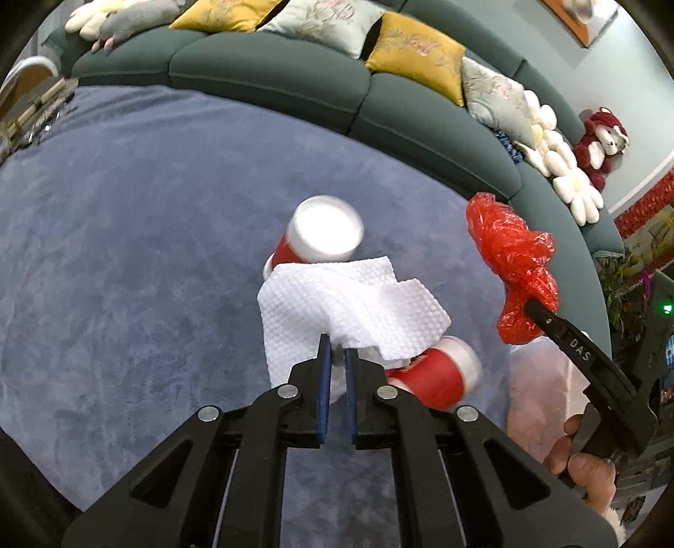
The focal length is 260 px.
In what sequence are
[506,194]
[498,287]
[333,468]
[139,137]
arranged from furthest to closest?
[506,194] → [498,287] → [139,137] → [333,468]

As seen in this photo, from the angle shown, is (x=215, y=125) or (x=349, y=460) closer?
(x=349, y=460)

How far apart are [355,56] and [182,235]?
3.279 ft

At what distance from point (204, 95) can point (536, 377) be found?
27.09 inches

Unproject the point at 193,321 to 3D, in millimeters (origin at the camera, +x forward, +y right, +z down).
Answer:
(201, -128, 42)

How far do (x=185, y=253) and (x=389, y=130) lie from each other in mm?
755

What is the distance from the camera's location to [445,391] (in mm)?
191

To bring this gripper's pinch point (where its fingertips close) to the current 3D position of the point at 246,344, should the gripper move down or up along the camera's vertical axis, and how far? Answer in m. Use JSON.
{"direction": "down", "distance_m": 0.027}

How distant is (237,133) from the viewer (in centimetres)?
31.7

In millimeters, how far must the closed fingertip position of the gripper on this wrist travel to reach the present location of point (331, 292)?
26

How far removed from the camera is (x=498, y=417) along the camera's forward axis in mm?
261

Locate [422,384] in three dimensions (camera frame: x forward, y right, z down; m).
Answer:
(0.192, 0.070, 0.091)

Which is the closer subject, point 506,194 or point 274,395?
point 274,395

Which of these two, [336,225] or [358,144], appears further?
[358,144]

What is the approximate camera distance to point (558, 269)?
2.046ft

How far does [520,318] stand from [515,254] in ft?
0.21

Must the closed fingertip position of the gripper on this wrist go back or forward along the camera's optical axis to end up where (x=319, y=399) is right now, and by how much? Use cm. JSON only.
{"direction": "back", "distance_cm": 5.3}

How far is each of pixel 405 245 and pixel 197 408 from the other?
0.30 meters

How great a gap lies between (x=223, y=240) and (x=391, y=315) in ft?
0.60

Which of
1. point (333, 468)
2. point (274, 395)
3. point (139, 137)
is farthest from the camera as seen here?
point (139, 137)

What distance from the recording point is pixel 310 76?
0.65 m

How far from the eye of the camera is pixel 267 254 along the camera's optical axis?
0.25 meters

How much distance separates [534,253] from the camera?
0.603ft

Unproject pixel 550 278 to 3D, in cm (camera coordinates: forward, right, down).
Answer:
(19.1, 20.8, 0.5)

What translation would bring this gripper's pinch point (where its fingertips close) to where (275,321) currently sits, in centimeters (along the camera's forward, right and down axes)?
(1.5, -3.6, -0.7)

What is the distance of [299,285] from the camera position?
13.9 cm

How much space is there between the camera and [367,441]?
6.5 cm
